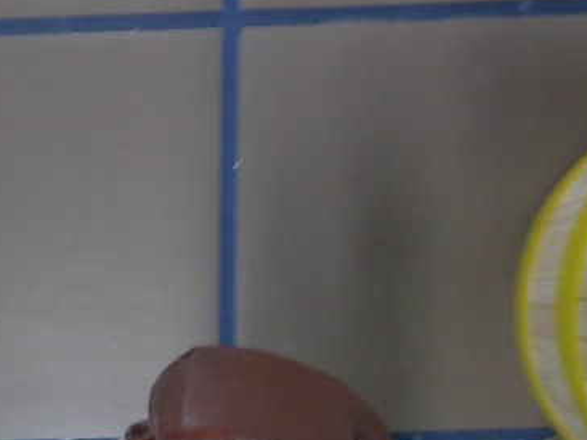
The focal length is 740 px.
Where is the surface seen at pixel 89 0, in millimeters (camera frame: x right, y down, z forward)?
(-118, -127, 432)

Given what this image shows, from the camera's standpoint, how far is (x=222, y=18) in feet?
1.43

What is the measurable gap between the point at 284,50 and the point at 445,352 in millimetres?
195

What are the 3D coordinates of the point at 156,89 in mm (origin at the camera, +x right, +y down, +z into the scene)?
(-79, -75, 430)

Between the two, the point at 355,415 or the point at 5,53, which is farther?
the point at 5,53

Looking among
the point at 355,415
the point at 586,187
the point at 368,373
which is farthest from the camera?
the point at 368,373

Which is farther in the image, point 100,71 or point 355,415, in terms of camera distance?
point 100,71

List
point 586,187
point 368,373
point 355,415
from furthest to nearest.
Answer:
point 368,373 > point 586,187 > point 355,415

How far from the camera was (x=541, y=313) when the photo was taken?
40.0 centimetres

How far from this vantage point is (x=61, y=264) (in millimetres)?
420

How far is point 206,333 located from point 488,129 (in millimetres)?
198

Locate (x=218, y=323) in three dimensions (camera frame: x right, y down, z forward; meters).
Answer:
(-0.043, 0.059, 0.422)

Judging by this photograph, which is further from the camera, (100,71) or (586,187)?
(100,71)

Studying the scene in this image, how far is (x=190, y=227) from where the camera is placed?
42.6 cm

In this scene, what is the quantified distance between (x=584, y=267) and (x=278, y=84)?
19.0 cm

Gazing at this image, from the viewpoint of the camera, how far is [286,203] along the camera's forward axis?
16.93 inches

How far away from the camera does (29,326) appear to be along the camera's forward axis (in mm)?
416

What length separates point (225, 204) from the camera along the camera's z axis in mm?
428

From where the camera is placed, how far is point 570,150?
44.2cm

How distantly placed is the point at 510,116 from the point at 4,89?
0.29m

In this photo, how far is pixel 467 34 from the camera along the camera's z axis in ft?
1.45

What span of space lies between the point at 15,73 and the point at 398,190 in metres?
0.23

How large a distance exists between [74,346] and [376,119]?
8.52 inches
